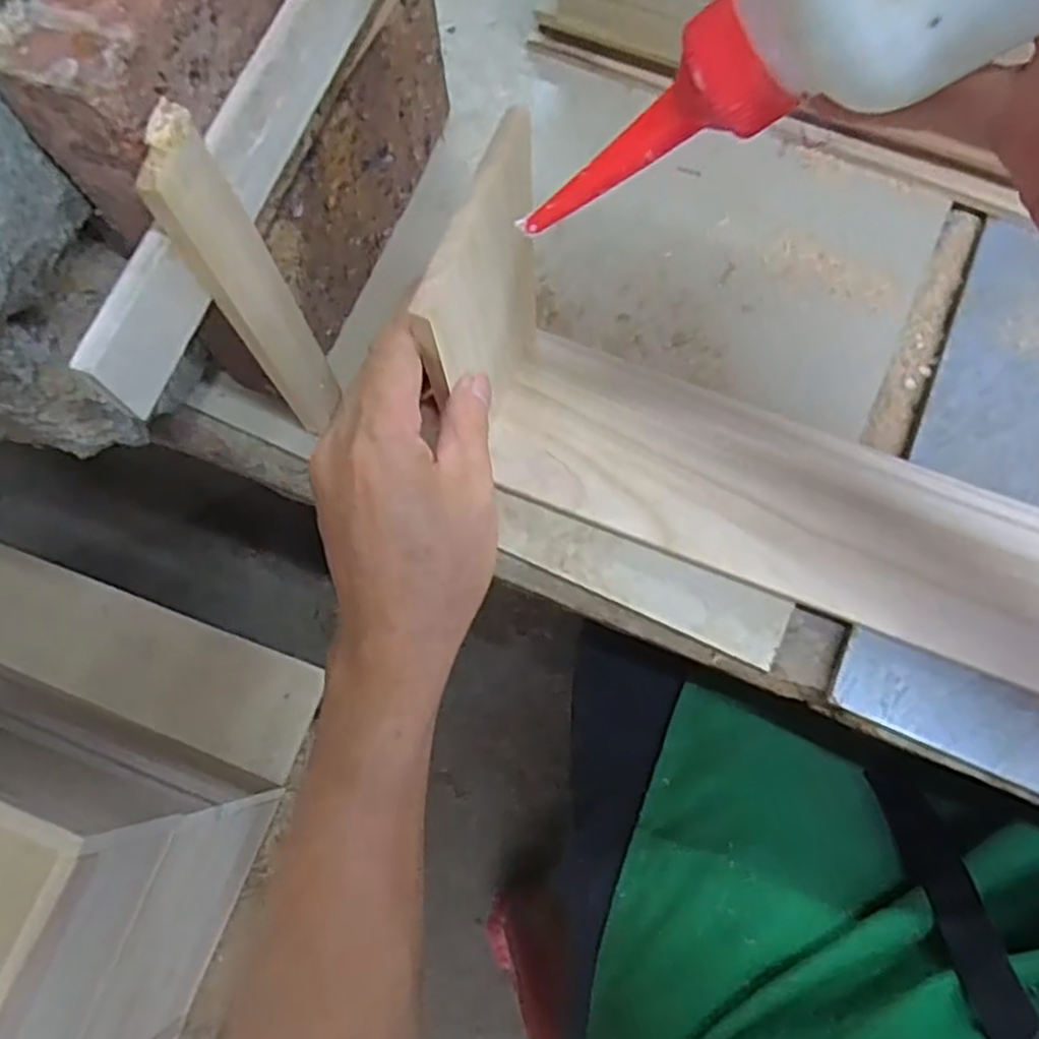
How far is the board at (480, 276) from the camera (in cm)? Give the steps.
Opposite edges: (520, 108), (441, 408)
Physical span ≈ 13.3 cm
Span in the image = sqrt((520 - 441)^2 + (408 - 108)^2) = 310 px
Focal length ≈ 770 px
Distance from the camera = focal length * physical span / span in the image = 770 * 13.3 / 310 = 33.0 cm
